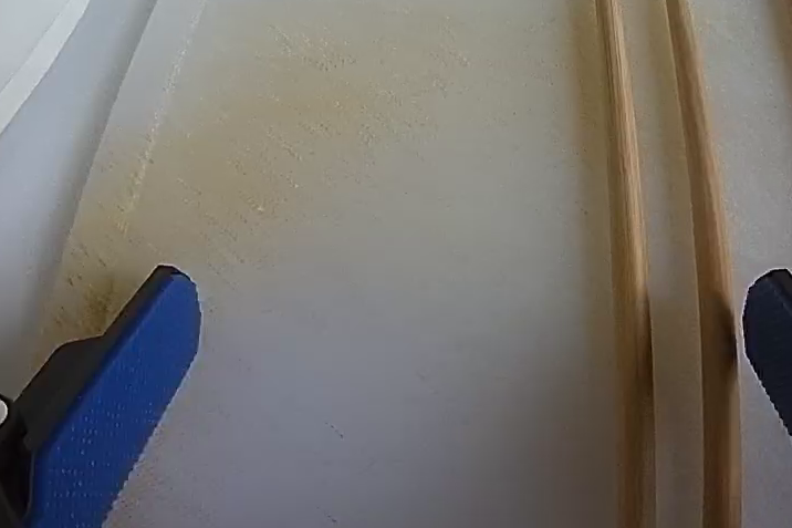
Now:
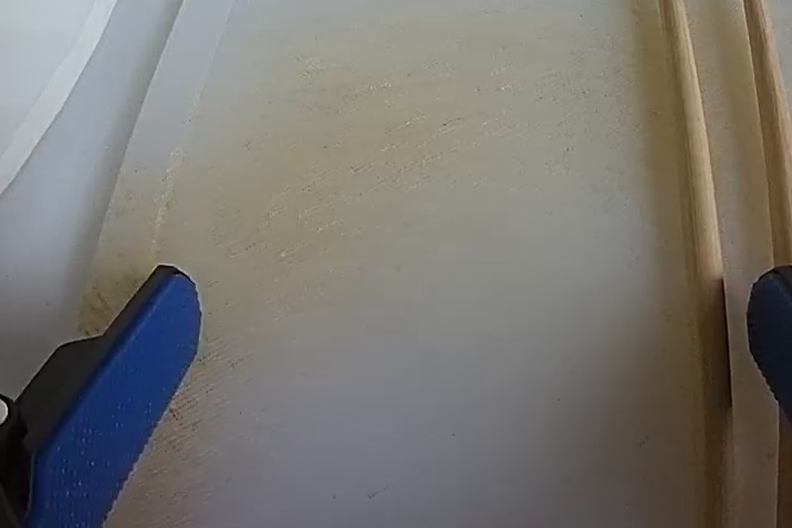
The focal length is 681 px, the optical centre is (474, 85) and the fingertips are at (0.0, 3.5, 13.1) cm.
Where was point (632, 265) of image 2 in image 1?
[566, 243]
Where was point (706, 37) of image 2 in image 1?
[637, 22]
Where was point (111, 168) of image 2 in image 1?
[95, 127]
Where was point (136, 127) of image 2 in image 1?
[121, 90]
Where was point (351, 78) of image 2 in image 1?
[321, 51]
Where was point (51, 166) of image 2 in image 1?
[37, 122]
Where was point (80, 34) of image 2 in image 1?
[68, 2]
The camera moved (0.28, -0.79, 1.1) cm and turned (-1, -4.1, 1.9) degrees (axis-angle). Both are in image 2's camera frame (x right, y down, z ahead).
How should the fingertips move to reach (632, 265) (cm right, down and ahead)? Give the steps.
In image 1: (566, 243)
Lens distortion: too large to triangulate
Estimated depth ≈ 12.0 cm
Right of the camera ≈ 2.9 cm
Down from the camera ≈ 3.3 cm
Offset = (right, down, depth) − fingertips = (2.9, 3.3, 12.0) − (0.0, 3.5, 13.1) = (2.9, -0.2, -1.1) cm
Would the fingertips close on that exact spot? maybe
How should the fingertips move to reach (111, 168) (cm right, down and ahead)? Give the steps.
In image 1: (95, 127)
Lens distortion: too large to triangulate
Estimated depth ≈ 14.0 cm
Right of the camera ≈ -8.4 cm
Down from the camera ≈ 1.9 cm
Offset = (right, down, depth) − fingertips = (-8.4, 1.9, 14.0) − (0.0, 3.5, 13.1) = (-8.4, -1.6, 0.9) cm
Would the fingertips close on that exact spot? no
